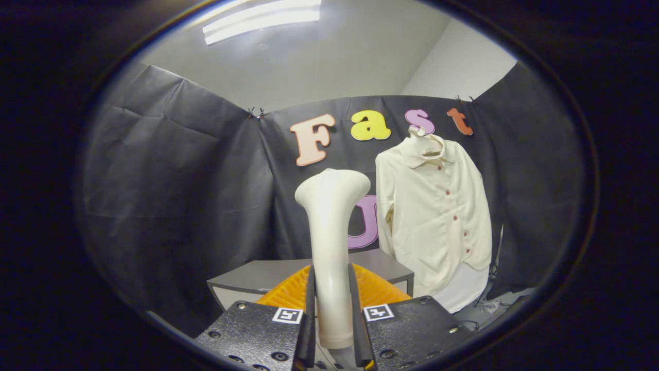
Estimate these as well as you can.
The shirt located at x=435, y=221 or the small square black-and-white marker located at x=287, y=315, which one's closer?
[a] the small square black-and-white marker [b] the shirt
a
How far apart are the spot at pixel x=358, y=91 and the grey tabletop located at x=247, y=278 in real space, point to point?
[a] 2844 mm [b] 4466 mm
a
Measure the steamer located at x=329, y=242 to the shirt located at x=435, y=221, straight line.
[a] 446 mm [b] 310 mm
a
